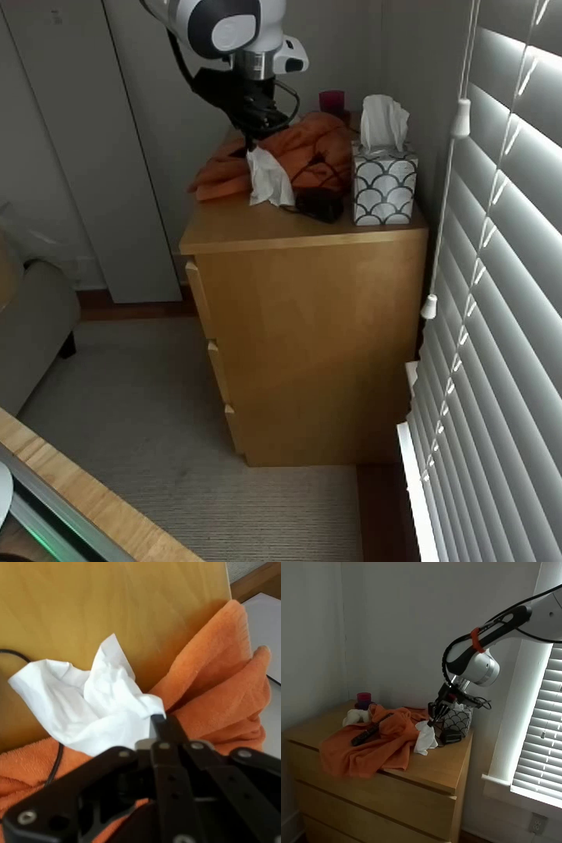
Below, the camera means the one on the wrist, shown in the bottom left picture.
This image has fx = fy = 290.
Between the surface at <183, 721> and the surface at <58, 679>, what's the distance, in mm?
Estimated: 131 millimeters.
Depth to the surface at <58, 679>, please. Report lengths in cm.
Somewhere near 24.0 centimeters.
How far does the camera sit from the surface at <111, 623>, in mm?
The depth is 256 millimeters.
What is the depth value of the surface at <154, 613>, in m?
I'd say 0.271 meters.
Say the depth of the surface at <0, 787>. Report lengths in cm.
25.1 centimeters from the camera.
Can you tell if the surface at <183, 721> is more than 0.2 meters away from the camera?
yes
